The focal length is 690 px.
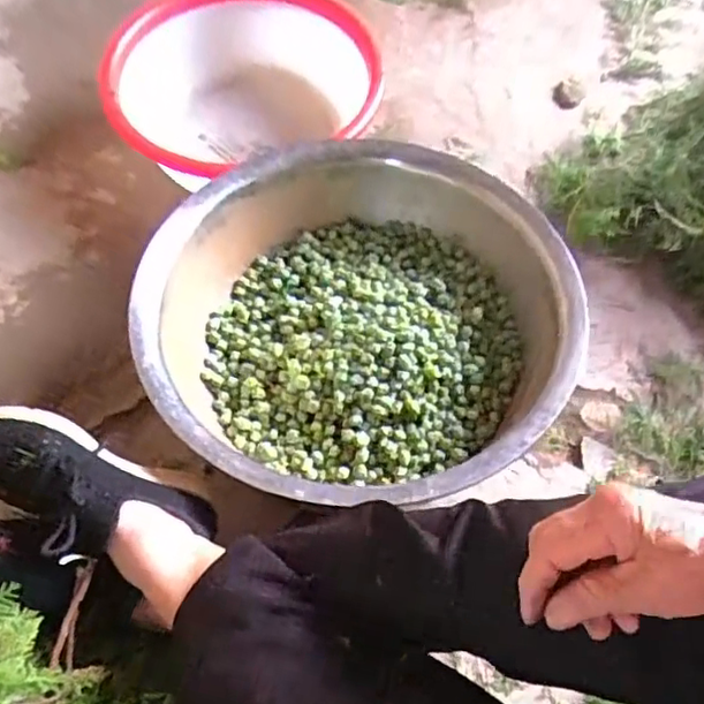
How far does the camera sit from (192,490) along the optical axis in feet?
2.145

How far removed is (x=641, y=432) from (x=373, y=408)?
31.6 centimetres

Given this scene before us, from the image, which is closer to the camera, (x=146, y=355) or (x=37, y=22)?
(x=146, y=355)

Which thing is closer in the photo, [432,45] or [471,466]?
[471,466]

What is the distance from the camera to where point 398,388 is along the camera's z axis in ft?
2.463

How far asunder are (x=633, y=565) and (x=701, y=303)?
0.618 meters

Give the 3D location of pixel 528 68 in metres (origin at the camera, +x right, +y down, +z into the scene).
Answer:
(0.277, -0.441, 1.128)

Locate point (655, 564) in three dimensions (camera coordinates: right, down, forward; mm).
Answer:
(150, 105, 336)

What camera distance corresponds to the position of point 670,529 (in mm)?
334

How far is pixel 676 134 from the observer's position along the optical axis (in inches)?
38.14

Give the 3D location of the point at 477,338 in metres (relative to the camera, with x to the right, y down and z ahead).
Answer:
(0.143, -0.014, 0.794)

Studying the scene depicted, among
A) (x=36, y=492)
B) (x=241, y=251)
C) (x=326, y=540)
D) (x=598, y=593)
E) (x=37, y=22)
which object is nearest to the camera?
(x=598, y=593)

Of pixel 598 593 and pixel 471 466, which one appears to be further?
pixel 471 466

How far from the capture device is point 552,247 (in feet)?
2.620

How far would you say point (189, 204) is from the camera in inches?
30.08

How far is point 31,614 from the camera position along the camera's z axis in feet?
1.776

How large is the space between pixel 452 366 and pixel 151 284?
332mm

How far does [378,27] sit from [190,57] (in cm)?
36.3

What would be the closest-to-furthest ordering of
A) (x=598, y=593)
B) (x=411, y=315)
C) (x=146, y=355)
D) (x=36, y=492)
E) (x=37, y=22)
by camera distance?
(x=598, y=593) < (x=36, y=492) < (x=146, y=355) < (x=411, y=315) < (x=37, y=22)

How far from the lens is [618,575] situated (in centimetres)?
34.1

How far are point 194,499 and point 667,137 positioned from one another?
78.2 centimetres

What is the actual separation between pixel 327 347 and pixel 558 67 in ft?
2.111

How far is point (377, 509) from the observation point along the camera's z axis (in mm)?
500
